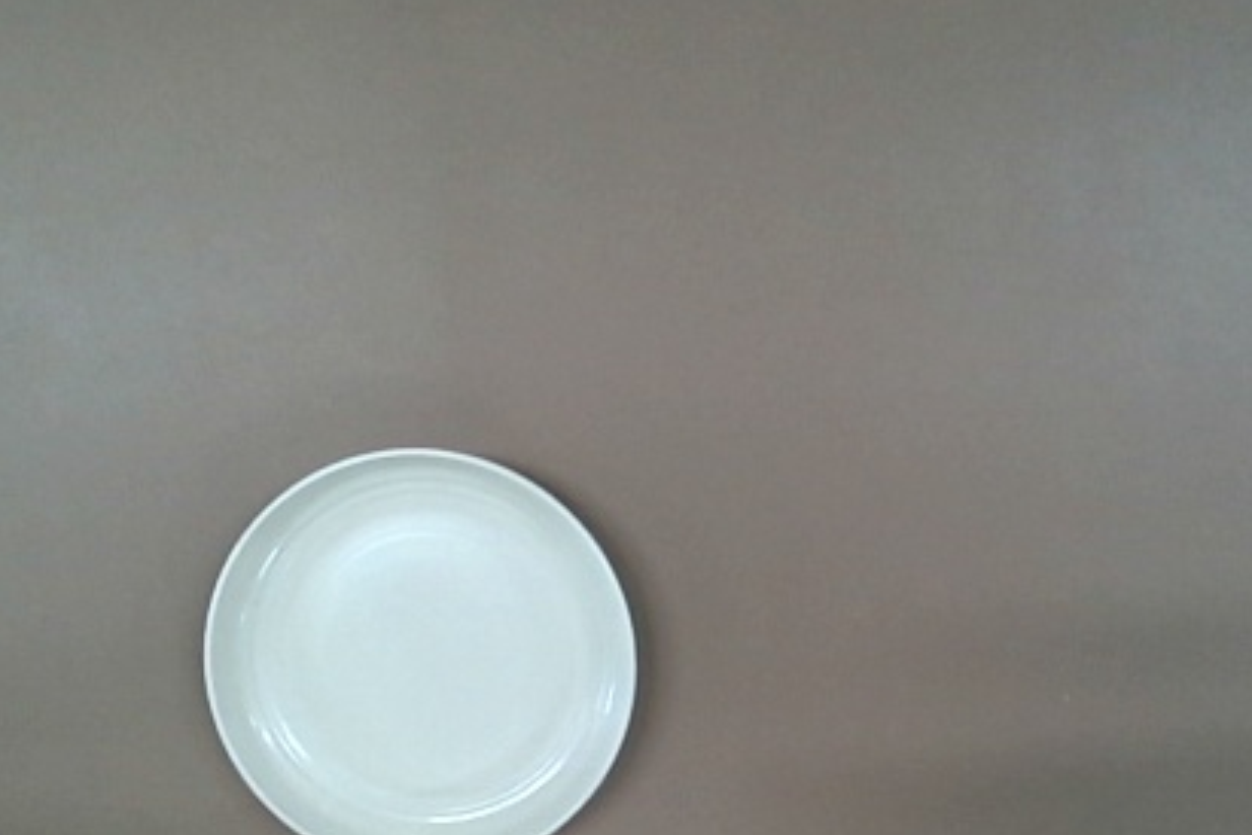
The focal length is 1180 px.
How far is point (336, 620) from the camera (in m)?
0.56
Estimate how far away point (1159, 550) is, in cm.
54.9
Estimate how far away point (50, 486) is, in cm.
55.6
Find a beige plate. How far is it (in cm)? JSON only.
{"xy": [421, 662], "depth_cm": 55.9}
